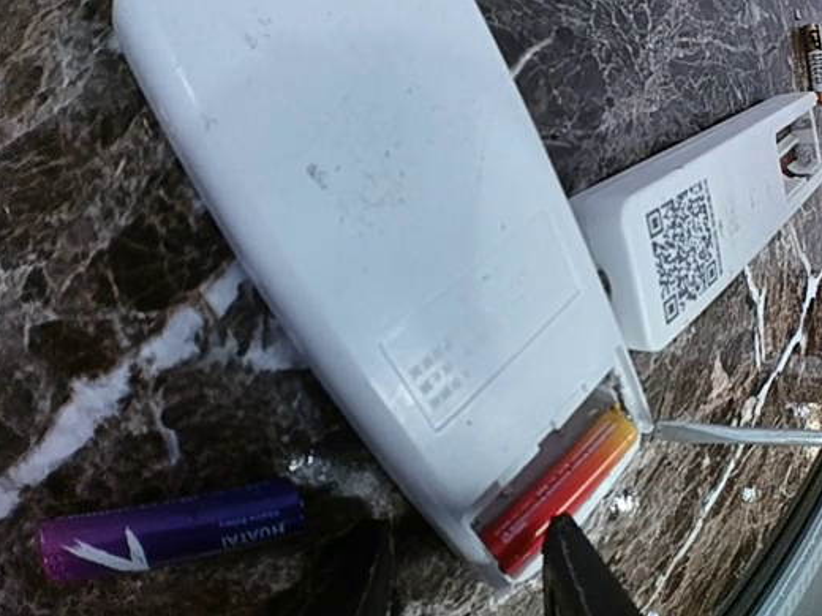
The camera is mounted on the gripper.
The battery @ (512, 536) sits 0.3 inches from the gripper's fingertips.
